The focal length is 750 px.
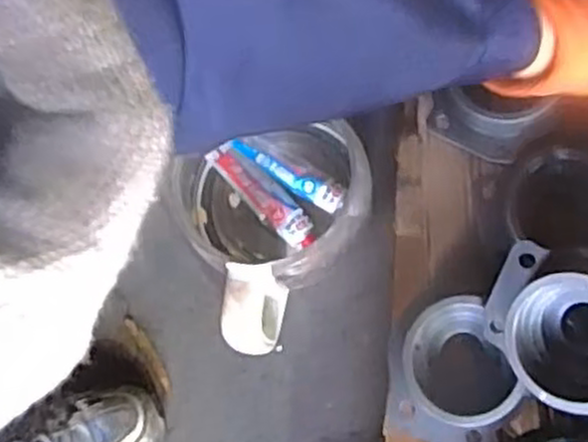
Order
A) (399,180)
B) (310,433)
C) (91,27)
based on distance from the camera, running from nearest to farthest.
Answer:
(91,27)
(399,180)
(310,433)

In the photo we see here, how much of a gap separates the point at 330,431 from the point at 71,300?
583 mm

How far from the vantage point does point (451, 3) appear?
0.322 m

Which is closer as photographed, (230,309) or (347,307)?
(230,309)

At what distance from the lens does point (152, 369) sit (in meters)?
0.716

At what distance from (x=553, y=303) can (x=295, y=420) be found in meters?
0.309

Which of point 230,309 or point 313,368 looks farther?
point 313,368

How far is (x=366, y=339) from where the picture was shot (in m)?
0.700

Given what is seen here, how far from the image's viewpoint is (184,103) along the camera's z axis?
283mm

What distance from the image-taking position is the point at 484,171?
1.826ft

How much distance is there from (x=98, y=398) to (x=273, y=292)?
0.169m

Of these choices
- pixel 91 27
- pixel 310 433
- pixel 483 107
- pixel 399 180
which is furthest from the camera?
pixel 310 433

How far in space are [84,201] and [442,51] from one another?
0.227 meters

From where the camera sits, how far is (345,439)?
27.11 inches

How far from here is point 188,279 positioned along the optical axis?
722mm

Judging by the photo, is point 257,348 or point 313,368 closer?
point 257,348

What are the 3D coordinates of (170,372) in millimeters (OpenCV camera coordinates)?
(-111, 138, 719)

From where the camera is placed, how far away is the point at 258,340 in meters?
0.613

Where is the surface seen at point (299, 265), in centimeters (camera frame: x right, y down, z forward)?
(0.5, 3.3, 57.7)

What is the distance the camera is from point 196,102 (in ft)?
0.942

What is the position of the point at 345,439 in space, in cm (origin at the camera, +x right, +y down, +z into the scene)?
(4.8, 19.6, 68.9)

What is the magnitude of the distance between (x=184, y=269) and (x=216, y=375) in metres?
0.102

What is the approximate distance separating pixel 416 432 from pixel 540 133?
23.9 cm
